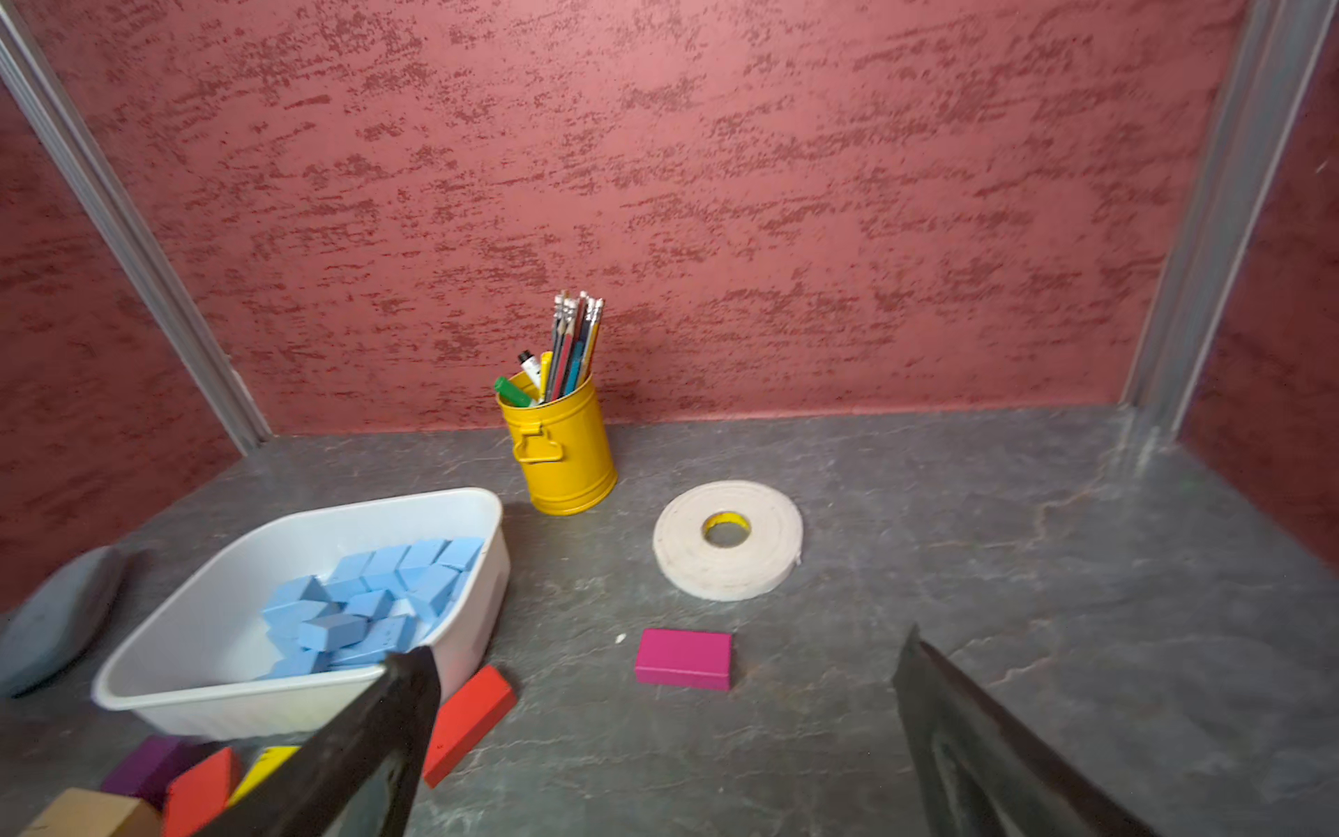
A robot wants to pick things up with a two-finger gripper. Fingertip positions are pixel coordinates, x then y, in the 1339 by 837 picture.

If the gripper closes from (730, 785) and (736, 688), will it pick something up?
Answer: No

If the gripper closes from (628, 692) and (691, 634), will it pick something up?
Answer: No

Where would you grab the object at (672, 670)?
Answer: [[680, 703], [691, 628]]

